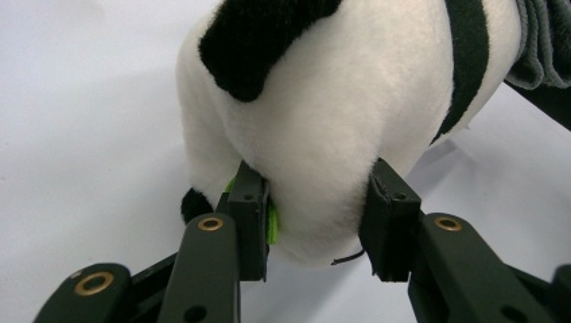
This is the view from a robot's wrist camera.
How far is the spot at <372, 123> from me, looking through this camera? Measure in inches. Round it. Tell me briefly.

It's 4 inches away.

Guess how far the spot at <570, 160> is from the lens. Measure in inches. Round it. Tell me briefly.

Roughly 14 inches from the viewpoint.

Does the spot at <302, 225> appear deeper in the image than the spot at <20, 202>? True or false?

false

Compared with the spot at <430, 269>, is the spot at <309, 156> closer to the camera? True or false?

false

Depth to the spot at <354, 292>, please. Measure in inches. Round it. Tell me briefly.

It's roughly 6 inches from the lens.

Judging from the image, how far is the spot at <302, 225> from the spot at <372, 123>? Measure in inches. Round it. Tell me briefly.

Around 2 inches.

